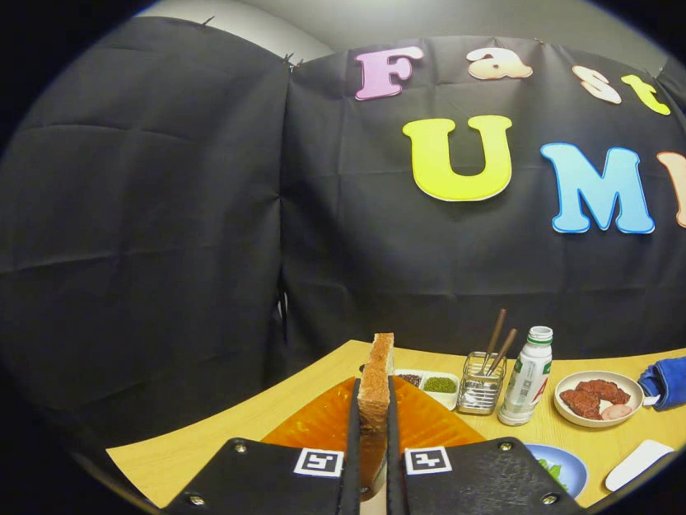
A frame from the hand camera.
How much distance separates the camera from the spot at pixel x=358, y=175, in centimeters?
=> About 80.7 centimetres from the camera.
How much farther away does the spot at pixel x=352, y=182 sit than the spot at pixel x=469, y=259, in centimeters?
=> About 15.7 centimetres further away.
How far is the spot at pixel x=469, y=259 from the spot at pixel x=352, y=182, in centimeters?
=> Around 44.1 centimetres.
From the spot at pixel x=358, y=175, how far is the spot at pixel x=469, y=424, in centimeters?
=> My estimate is 79.8 centimetres.
If I'm looking through this camera, how far away is the spot at pixel x=263, y=401, in centimeters?
=> Depth: 45.4 centimetres.
Give the depth of the spot at pixel x=276, y=144 relative to the camera. Report lengths in centimeters.
=> It's about 91.2 centimetres away.
